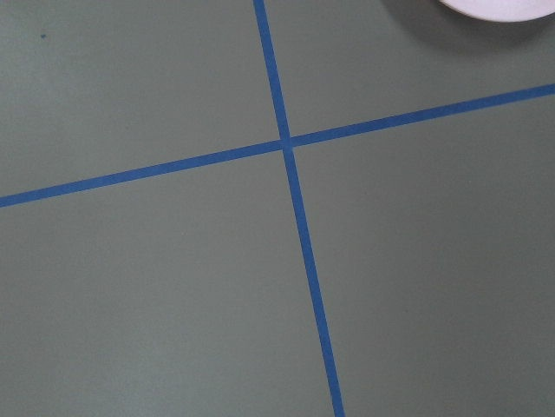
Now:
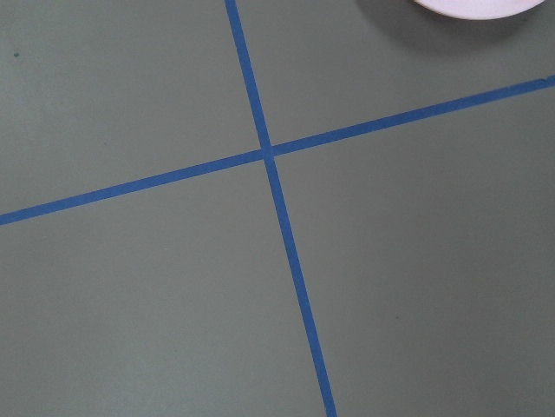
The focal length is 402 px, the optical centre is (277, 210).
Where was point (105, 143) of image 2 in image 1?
[126, 127]
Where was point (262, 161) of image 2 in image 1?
[280, 151]
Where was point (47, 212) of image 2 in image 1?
[65, 192]
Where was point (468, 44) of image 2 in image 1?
[489, 47]
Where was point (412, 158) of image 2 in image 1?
[429, 156]
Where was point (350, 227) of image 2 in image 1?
[365, 221]
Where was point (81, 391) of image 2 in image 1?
[88, 373]
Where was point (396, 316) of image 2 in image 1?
[407, 312]
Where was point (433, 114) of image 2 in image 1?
[451, 113]
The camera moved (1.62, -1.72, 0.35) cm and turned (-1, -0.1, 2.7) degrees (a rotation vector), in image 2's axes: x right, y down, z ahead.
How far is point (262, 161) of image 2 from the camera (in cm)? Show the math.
In image 1: (280, 151)
Lens distortion: small
Corrected for the turn = (280, 151) rotated by (1, 0.1, -2.7) degrees = (278, 144)
Disparity in y = 144 − 161 = -17 px
Pixels from centre = 144 − 210 = -66 px
Depth = (focal length × move down − pixels from centre × move ahead) ÷ disparity = (402 × (-1.72) − (-66) × 0.35) ÷ (-17) = (-691.44 − (-23.1)) ÷ (-17) = -668.34 ÷ (-17) = 39.3 cm
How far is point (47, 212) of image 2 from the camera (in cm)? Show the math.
In image 1: (65, 192)
Lens distortion: small
Corrected for the turn = (65, 192) rotated by (1, 0.1, -2.7) degrees = (65, 195)
Disparity in x = 65 − 47 = 18 px
Pixels from centre = 65 − 277 = -212 px
Depth = (focal length × move right − pixels from centre × move ahead) ÷ disparity = (402 × 1.62 − (-212) × 0.35) ÷ 18 = (651.24 − (-74.2)) ÷ 18 = 725.44 ÷ 18 = 40.3 cm
